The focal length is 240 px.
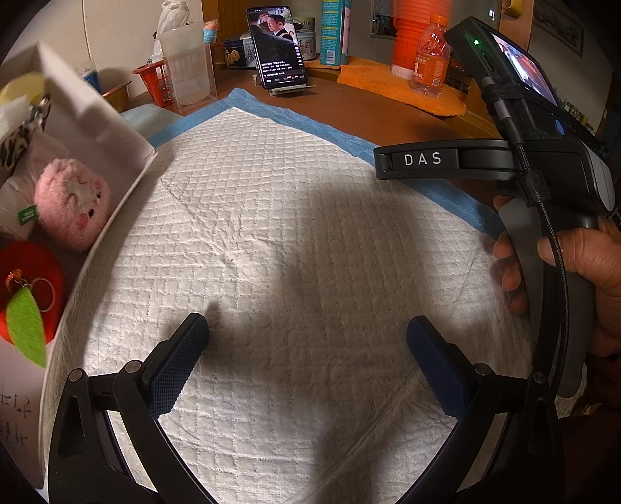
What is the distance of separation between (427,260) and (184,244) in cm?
15.6

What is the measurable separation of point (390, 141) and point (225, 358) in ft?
0.84

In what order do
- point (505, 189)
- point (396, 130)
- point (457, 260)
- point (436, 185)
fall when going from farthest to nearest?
point (396, 130) → point (436, 185) → point (457, 260) → point (505, 189)

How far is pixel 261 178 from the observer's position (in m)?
0.18

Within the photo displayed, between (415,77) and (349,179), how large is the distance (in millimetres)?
436

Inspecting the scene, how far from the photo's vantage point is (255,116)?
24.9cm

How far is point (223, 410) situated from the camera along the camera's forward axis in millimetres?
87

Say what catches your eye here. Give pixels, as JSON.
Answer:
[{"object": "white box", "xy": [101, 116]}, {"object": "pink plush", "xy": [72, 204]}]

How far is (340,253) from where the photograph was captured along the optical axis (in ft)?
0.46

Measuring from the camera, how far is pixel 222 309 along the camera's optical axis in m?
0.12

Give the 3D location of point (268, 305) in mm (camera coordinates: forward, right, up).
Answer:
(119, -20, -26)

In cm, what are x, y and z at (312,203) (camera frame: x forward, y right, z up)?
(16.2, 0.3, 3.4)

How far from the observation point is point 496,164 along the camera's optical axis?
81 mm

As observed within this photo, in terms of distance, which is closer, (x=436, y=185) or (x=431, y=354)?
(x=431, y=354)

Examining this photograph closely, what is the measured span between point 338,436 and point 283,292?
0.08m

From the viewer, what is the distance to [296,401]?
9.2 centimetres

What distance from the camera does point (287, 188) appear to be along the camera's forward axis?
0.561 feet

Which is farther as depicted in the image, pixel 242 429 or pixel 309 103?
pixel 309 103
